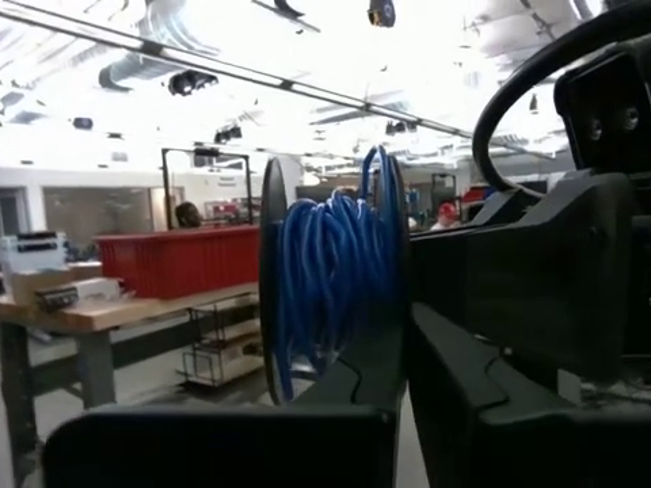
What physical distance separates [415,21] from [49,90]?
11.913 ft

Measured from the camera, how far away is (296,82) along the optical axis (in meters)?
4.557

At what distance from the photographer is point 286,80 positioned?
4.447 m

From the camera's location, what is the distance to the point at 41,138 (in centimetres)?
462.2

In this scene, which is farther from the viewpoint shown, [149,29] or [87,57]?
[87,57]

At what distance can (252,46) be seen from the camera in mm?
3773

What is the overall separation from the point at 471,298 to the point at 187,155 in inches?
205.59

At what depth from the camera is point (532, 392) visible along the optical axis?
0.060 metres

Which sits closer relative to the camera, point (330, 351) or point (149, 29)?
point (330, 351)

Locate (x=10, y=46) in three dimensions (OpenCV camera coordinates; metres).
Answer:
(-2.710, -1.704, 4.017)

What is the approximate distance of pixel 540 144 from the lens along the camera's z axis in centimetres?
495.9

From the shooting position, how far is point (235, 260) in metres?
1.613

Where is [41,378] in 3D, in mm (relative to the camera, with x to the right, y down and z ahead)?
(-1064, 508, 1729)

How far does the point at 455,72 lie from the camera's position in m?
5.233

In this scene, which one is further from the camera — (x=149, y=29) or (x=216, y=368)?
(x=149, y=29)

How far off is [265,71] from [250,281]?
10.523 feet

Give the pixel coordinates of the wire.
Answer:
(331, 277)

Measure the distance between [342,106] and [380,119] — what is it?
0.603 m
